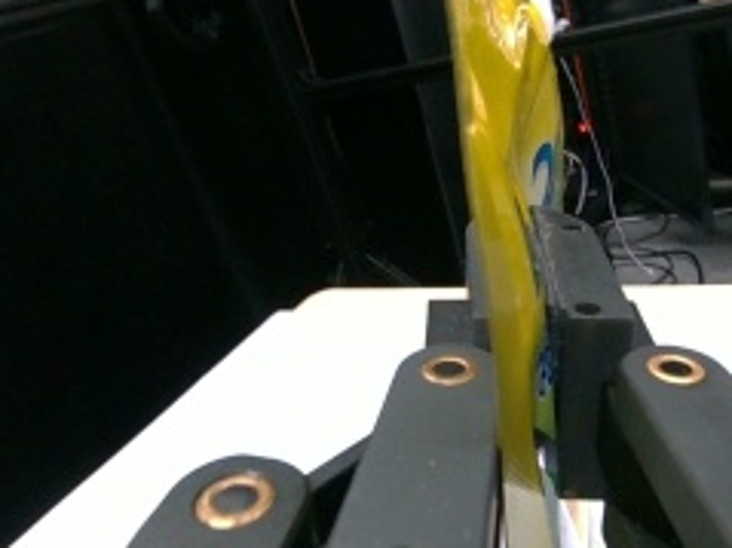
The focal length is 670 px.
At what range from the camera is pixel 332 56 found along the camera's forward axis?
59.65 inches

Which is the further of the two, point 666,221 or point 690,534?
point 666,221

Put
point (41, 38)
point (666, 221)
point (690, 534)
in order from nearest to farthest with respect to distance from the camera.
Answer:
1. point (690, 534)
2. point (41, 38)
3. point (666, 221)

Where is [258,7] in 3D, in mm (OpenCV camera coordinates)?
(-218, -555, 1401)

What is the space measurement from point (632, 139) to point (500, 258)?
6.321 ft

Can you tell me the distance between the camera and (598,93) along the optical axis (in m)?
1.88

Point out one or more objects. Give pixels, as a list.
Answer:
- pouch (506,130)

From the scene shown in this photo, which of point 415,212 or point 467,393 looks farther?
point 415,212

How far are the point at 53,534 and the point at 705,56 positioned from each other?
6.155 feet

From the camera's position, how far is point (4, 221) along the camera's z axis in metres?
1.16

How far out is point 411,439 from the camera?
0.06m

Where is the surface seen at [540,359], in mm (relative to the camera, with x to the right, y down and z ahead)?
(22, 11, 81)

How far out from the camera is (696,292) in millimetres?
476

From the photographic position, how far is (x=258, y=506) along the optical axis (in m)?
0.06

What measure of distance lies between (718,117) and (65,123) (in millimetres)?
1639

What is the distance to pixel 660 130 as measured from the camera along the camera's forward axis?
163.8cm

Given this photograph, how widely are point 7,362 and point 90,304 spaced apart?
162mm

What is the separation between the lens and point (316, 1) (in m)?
1.46
